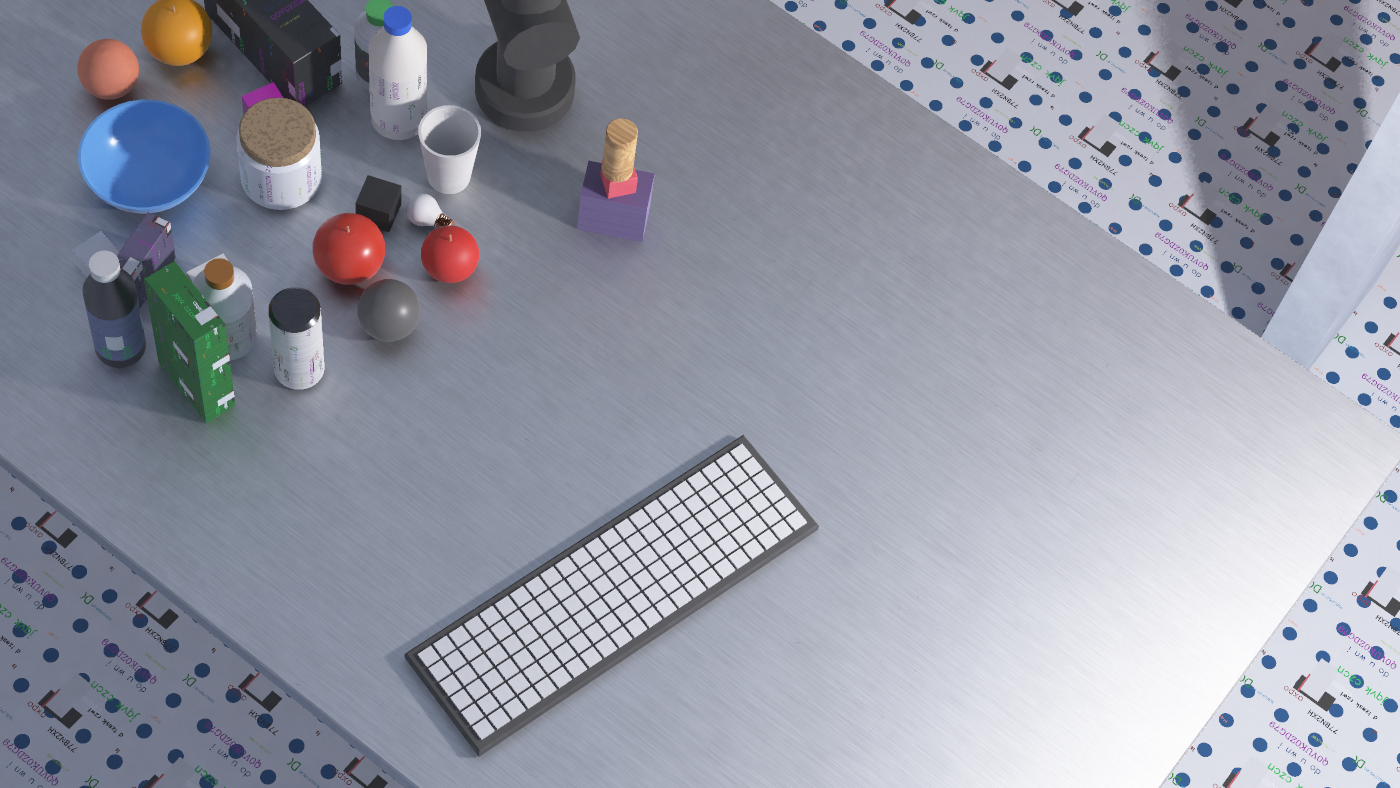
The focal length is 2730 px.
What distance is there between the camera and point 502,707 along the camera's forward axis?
2.730 meters

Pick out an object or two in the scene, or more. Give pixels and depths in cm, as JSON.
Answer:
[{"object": "cup", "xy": [449, 147], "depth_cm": 301.9}]

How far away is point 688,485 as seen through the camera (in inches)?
112.59

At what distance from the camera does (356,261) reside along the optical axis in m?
2.900

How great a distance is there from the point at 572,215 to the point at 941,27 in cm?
147.2

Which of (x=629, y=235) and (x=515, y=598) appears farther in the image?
(x=629, y=235)

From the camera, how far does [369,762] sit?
3687 mm

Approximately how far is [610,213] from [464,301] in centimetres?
18.5

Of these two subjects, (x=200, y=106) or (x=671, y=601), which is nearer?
(x=671, y=601)

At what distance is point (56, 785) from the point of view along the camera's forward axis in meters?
3.633

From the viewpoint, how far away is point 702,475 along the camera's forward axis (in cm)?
286.7

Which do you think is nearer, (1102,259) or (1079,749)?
(1079,749)

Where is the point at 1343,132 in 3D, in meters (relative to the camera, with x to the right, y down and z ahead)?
(1.017, -0.413, 4.316)

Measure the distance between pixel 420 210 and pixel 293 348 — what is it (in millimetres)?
251

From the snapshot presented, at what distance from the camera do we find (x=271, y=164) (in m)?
2.907

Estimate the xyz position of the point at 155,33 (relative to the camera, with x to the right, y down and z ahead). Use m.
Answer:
(-0.600, -0.397, 3.008)

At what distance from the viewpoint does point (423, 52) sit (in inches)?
115.61

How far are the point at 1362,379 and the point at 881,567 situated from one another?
150.5 cm
